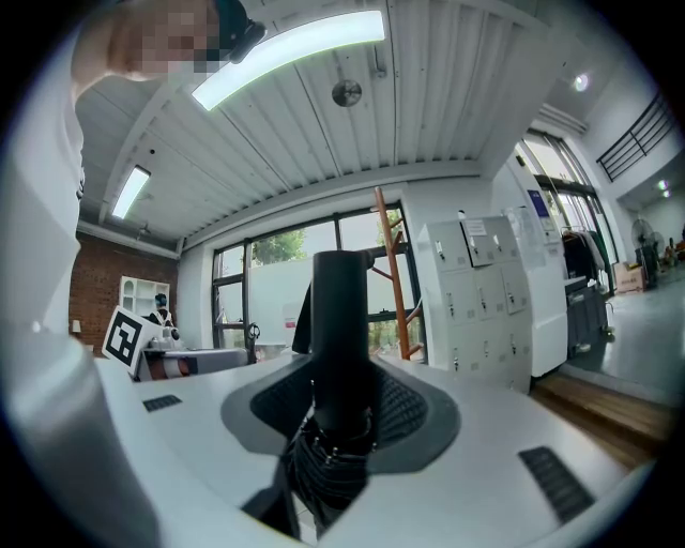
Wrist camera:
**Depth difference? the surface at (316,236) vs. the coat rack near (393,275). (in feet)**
About 6.0 ft.

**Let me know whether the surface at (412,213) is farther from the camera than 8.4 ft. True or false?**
false

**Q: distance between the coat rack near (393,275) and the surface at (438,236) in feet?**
Around 3.3 ft, point to point.

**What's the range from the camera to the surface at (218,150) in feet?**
It's about 4.1 ft away.

